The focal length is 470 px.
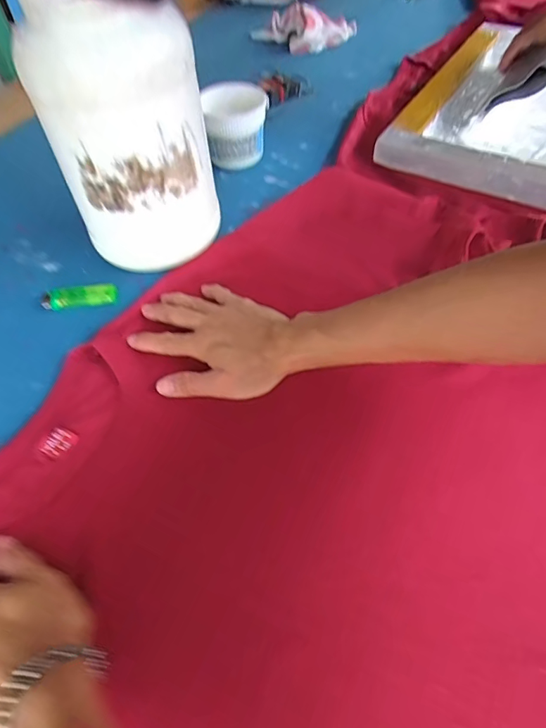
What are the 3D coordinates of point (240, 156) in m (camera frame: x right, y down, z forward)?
(-0.044, -0.276, 0.629)

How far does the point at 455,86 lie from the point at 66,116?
25.45 inches

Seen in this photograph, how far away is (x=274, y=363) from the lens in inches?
16.41

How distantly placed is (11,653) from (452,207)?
56.3cm

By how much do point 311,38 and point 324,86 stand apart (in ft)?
0.48

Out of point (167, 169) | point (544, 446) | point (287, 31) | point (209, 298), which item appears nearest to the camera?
point (544, 446)

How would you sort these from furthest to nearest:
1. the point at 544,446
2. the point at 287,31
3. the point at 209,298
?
the point at 287,31 > the point at 209,298 > the point at 544,446

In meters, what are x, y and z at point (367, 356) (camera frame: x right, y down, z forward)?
(0.075, -0.006, 0.372)

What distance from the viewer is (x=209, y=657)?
311 mm

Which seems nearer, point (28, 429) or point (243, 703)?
point (243, 703)

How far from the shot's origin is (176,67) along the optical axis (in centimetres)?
39.6

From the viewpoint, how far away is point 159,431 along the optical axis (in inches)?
15.98

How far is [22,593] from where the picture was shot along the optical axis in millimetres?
313

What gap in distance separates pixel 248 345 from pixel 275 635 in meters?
0.22

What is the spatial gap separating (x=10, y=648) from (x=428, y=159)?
63.7 centimetres

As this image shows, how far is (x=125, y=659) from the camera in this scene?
0.31 meters

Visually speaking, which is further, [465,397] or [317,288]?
[317,288]

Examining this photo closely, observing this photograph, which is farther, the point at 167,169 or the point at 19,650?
the point at 167,169

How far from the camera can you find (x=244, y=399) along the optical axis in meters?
0.42

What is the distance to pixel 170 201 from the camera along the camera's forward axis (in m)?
0.47

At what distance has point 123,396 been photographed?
42.7 cm

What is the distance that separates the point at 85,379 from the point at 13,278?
203mm

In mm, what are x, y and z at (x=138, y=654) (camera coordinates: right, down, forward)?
(-90, 193, 314)
